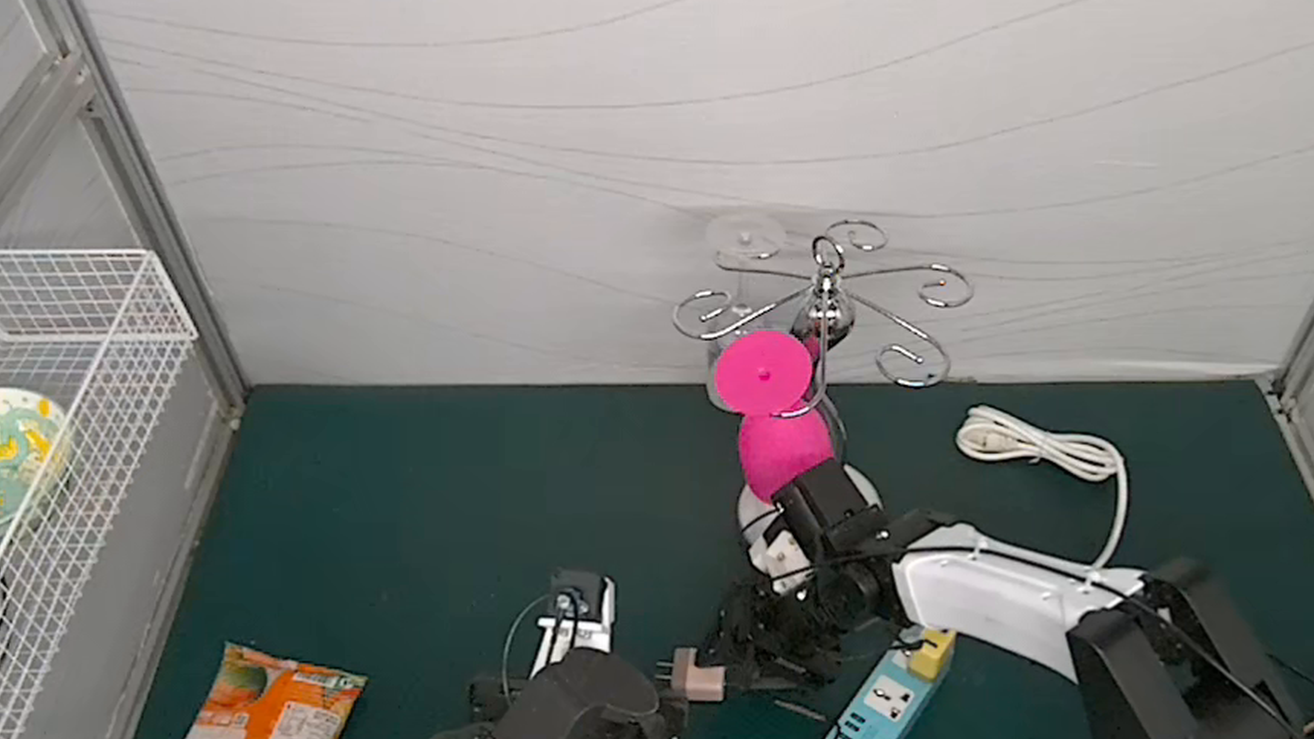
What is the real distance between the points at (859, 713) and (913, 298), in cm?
35.0
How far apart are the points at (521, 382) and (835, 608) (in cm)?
57.8
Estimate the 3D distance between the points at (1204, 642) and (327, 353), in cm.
97.3
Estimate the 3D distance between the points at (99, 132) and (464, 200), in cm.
31.9
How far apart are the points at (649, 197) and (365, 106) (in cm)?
27.5
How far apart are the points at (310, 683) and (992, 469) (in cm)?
69.1
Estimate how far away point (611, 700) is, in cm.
56.6
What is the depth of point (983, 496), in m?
1.16
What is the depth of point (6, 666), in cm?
60.5
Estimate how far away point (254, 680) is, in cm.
97.4
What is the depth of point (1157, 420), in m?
1.22
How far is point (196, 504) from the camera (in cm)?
119.6
